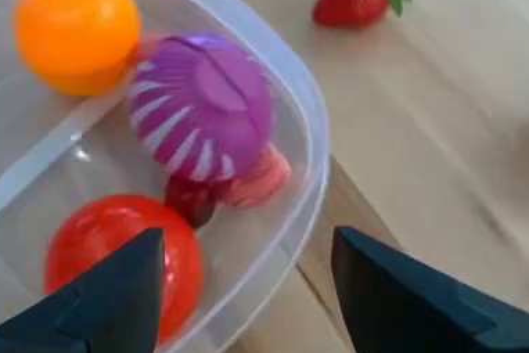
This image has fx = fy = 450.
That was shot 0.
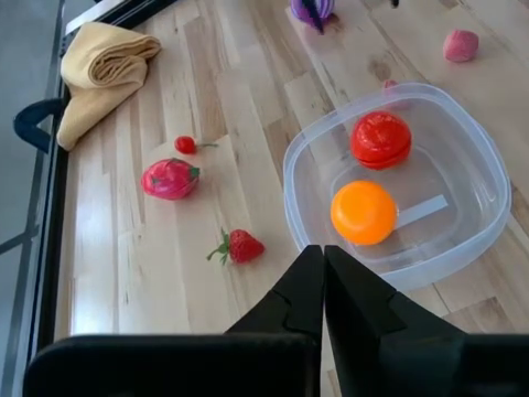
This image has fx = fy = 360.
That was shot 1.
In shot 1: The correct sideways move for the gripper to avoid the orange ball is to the left.
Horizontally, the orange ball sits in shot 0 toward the left.
